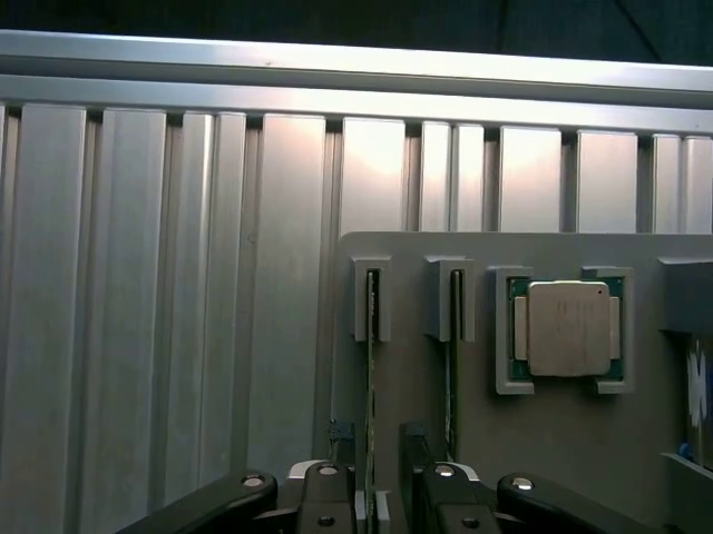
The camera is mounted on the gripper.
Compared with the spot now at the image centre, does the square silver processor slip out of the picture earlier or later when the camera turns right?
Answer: later
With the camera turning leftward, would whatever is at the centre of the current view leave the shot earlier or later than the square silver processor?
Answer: later
